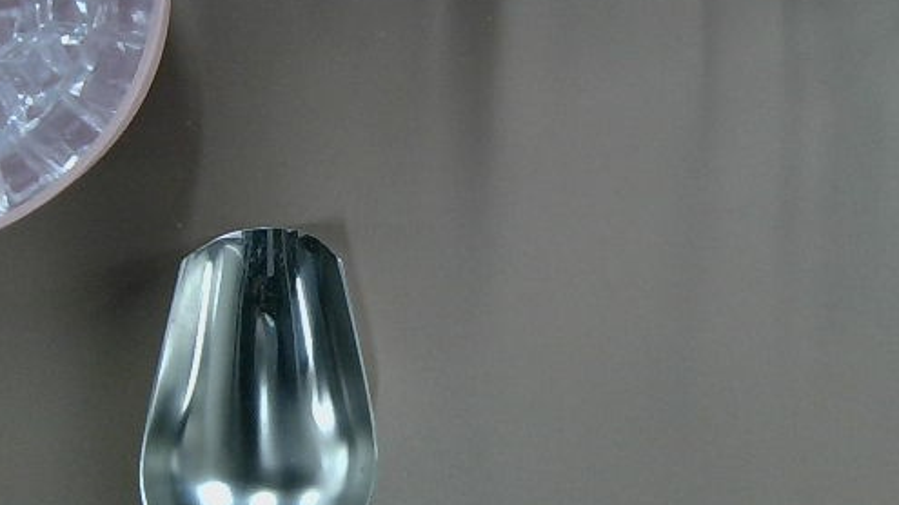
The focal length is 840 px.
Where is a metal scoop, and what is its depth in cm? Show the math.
Pixel: (256, 473)
Edges: (146, 427), (373, 427)
Apparent size = 373 - 146 = 227 px
True size ~ 9.4 cm
Distance = focal length * true size / apparent size = 840 * 9.4 / 227 = 34.8 cm
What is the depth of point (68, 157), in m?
0.305
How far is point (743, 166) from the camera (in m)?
0.409
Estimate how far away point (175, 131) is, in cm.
38.3
